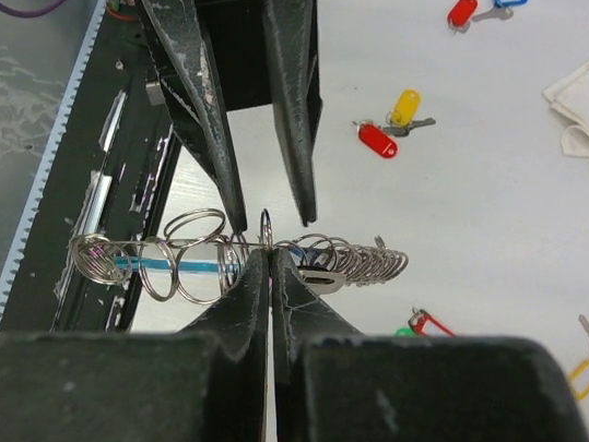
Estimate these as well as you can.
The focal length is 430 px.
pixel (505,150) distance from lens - 484 mm.
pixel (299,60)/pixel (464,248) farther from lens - Pixel (464,248).
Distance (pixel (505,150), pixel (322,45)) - 240 mm.
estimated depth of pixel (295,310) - 91 mm.
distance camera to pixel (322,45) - 495 mm.
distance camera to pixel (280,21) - 137 mm.
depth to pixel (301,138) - 141 mm.
